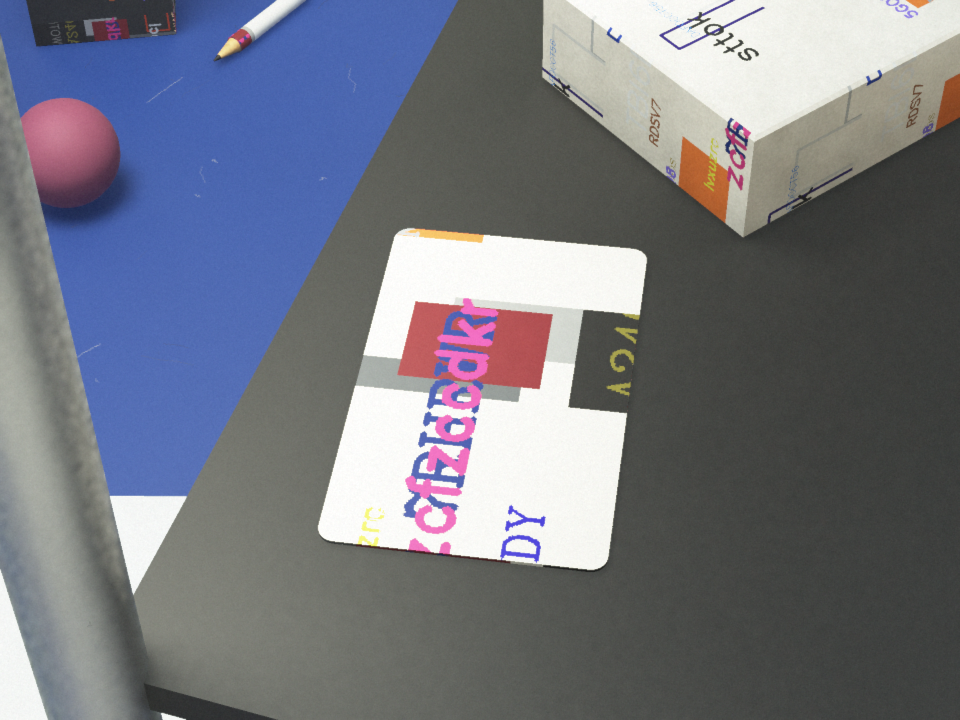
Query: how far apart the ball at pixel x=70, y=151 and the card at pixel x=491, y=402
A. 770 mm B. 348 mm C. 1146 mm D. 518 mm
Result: B
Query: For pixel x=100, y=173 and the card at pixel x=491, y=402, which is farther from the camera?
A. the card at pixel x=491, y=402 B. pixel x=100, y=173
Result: B
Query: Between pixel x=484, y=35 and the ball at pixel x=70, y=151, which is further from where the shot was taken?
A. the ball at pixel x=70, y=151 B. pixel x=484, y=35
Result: A
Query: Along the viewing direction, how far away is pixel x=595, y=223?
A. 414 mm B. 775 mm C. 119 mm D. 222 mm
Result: A
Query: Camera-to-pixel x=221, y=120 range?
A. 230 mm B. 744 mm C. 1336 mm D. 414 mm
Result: B
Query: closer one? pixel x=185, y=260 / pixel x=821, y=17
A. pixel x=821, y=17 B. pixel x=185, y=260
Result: A
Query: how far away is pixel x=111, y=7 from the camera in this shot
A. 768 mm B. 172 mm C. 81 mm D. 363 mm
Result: A
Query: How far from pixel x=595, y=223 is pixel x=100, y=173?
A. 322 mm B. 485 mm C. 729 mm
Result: A
